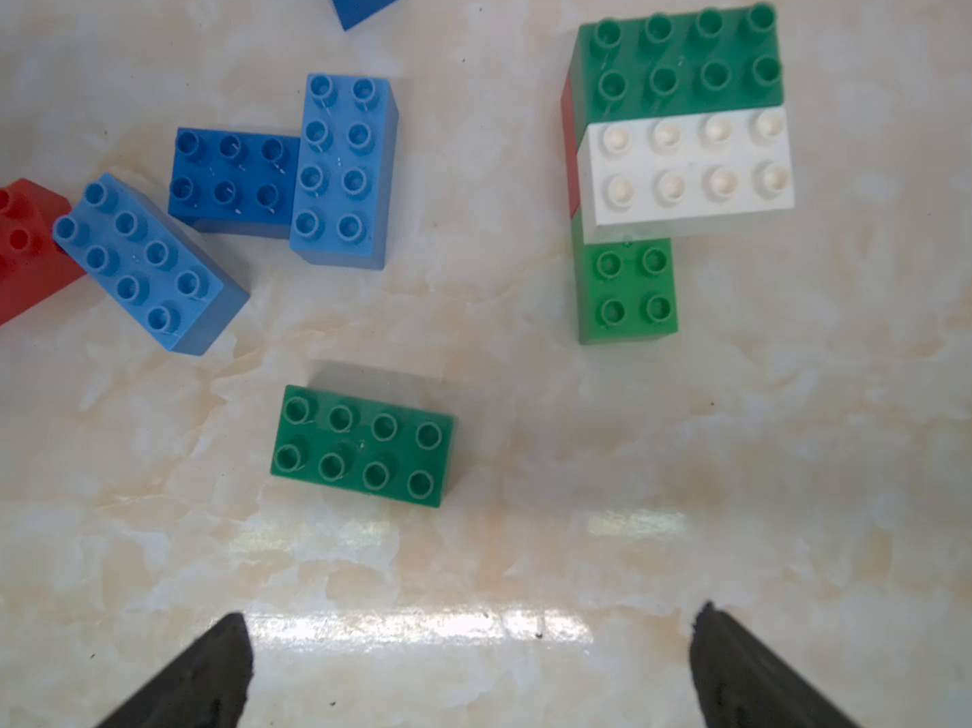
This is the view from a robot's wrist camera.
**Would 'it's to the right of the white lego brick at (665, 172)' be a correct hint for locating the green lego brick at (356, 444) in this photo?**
No.

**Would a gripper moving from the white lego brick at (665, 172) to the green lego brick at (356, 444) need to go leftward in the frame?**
Yes.

